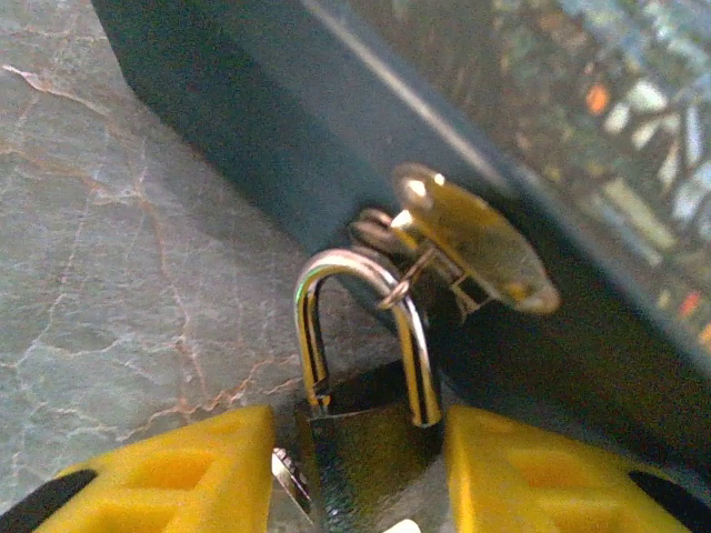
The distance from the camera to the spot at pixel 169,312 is 9.7 centimeters.
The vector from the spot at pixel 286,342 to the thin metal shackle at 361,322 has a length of 1.9 centimeters.
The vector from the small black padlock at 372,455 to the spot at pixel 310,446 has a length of 1.2 centimeters.
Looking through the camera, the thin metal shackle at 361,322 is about 10.8 centimeters away.
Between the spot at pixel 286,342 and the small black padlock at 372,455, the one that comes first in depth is the small black padlock at 372,455.
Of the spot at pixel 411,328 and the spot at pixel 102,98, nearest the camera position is the spot at pixel 411,328.
